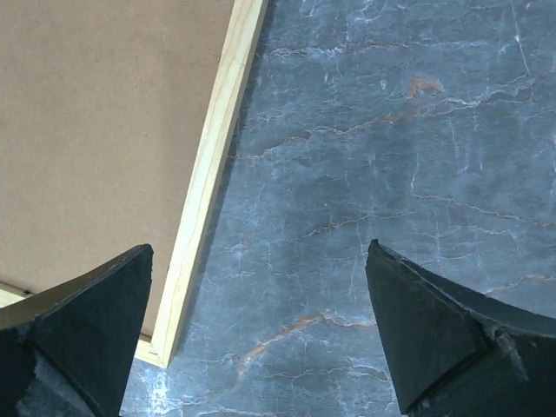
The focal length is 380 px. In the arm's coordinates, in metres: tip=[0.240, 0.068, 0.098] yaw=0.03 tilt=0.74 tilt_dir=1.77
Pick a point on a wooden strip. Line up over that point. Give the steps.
Wooden strip: at (247, 16)
Spot straight below the gripper: (281, 212)
Offset right in the image ≈ -0.020 m
Offset up in the image ≈ 0.115 m
Image right, in the arm's axes = (cos(yaw), sin(yaw)) = (cos(0.03), sin(0.03)) = (1.000, 0.030)
Image up, in the arm's axes = (-sin(yaw), cos(yaw)) = (-0.030, 1.000)
Move = offset right * image right + offset up * image up = -0.020 * (1.000, 0.030) + 0.115 * (-0.030, 1.000) = (-0.023, 0.114) m
Goal = tip + move = (0.240, 0.068) + (-0.023, 0.114) = (0.217, 0.182) m
Distance to move = sqrt((-0.023)^2 + 0.114^2) = 0.116 m
Lined up already (within 0.02 m)? 0.116 >= 0.02, so no
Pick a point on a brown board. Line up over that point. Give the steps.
Brown board: at (56, 89)
Spot straight below the gripper: (281, 212)
Offset right in the image ≈ -0.145 m
Offset up in the image ≈ 0.077 m
Image right, in the arm's axes = (cos(yaw), sin(yaw)) = (cos(0.03), sin(0.03)) = (1.000, 0.030)
Image up, in the arm's axes = (-sin(yaw), cos(yaw)) = (-0.030, 1.000)
Move = offset right * image right + offset up * image up = -0.145 * (1.000, 0.030) + 0.077 * (-0.030, 1.000) = (-0.147, 0.073) m
Goal = tip + move = (0.240, 0.068) + (-0.147, 0.073) = (0.093, 0.141) m
Distance to move = sqrt((-0.147)^2 + 0.073^2) = 0.164 m
Lined up already (within 0.02 m)? 0.164 >= 0.02, so no
